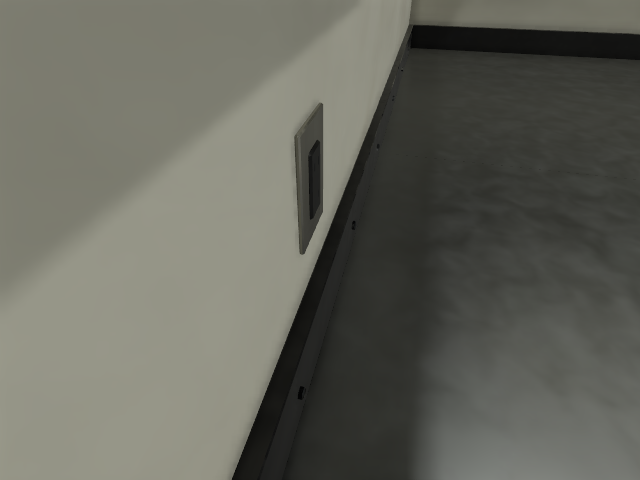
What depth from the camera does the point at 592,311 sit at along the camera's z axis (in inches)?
20.72

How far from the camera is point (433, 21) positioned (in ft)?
5.469

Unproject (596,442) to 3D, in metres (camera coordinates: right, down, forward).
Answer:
(0.277, 0.203, 0.391)

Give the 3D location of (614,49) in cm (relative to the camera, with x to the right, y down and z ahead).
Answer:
(117.5, -76.0, 155.7)

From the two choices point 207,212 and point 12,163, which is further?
point 207,212

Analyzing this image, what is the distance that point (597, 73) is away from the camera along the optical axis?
1413 millimetres

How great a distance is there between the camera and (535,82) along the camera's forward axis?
133.0 cm

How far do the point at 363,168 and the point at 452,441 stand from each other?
42.3 centimetres

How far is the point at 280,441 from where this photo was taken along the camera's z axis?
0.335 m

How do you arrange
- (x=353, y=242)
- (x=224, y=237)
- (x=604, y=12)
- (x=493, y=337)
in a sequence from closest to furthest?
(x=224, y=237), (x=493, y=337), (x=353, y=242), (x=604, y=12)

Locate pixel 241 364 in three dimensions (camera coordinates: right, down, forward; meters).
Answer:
(-0.054, 0.086, 0.269)

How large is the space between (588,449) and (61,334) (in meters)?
0.472

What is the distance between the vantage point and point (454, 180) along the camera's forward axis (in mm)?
806

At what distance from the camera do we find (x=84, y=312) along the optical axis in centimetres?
12.2

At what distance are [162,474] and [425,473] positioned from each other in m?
0.276

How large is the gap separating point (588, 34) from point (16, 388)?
80.04 inches

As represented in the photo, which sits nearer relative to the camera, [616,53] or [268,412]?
[268,412]

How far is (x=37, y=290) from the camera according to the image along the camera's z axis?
10.5 centimetres

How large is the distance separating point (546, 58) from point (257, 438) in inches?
72.20

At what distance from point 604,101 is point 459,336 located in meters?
1.108

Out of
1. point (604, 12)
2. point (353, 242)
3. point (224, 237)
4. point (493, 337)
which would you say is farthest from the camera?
point (604, 12)

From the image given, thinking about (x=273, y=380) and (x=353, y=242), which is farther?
(x=353, y=242)

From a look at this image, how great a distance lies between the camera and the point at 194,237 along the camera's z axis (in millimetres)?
181
